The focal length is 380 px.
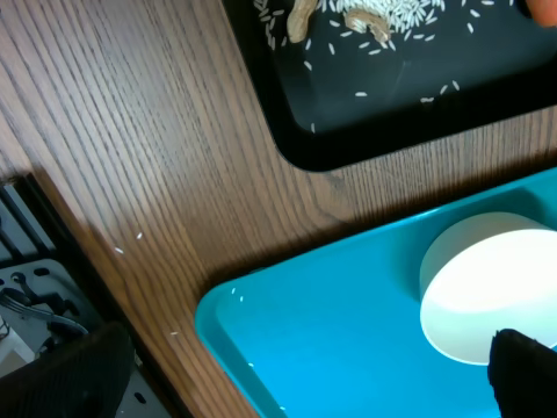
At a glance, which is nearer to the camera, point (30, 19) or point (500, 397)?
point (500, 397)

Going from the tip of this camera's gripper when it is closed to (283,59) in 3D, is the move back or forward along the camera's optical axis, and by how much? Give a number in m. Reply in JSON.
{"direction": "forward", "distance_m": 0.124}

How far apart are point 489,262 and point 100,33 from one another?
0.30 m

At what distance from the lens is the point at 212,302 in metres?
0.31

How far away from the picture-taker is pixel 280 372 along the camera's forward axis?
0.36 m

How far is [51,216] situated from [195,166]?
4.33 inches

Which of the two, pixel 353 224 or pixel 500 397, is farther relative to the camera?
pixel 353 224

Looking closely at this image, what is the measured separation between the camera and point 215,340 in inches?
12.86

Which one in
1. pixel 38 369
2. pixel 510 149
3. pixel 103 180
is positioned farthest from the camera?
pixel 103 180

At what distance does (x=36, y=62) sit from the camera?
0.766 feet

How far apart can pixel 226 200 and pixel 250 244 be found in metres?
0.04

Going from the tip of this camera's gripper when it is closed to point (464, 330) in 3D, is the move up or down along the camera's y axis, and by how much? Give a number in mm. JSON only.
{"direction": "down", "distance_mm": 58}

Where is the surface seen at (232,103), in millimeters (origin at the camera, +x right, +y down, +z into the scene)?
(-28, -65, 238)

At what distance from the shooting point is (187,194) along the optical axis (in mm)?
271

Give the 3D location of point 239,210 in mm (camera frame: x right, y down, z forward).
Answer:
(-27, 1, 275)

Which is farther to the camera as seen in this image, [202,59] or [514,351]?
[202,59]

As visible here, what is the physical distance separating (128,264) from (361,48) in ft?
0.76

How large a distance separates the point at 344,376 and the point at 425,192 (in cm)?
20.2

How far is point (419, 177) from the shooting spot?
25.5 centimetres

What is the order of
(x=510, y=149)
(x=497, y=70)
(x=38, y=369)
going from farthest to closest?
1. (x=510, y=149)
2. (x=497, y=70)
3. (x=38, y=369)

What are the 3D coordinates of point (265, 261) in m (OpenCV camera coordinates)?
(-0.010, 0.041, 0.297)

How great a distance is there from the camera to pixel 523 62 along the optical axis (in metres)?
0.21

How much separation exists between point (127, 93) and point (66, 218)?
0.358 feet

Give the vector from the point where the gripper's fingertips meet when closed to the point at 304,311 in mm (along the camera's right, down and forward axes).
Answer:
(15, 53, 223)

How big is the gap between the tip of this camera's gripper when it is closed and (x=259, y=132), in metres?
0.17

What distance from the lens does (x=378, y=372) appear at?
0.35m

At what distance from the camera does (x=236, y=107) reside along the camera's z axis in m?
0.24
